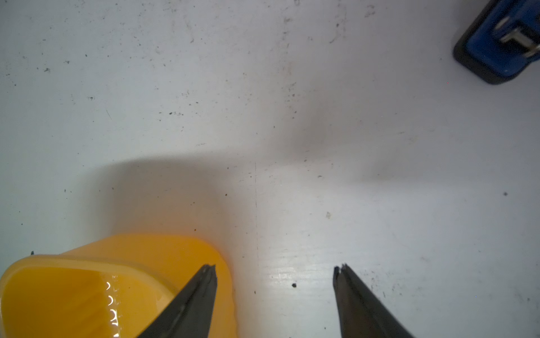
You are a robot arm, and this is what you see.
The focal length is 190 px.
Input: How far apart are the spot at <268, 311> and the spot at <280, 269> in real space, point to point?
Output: I'd say 3.9 centimeters.
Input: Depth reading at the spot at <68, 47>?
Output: I'd say 17.8 centimeters.
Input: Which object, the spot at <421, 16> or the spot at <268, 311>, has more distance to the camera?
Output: I'd go with the spot at <268, 311>.
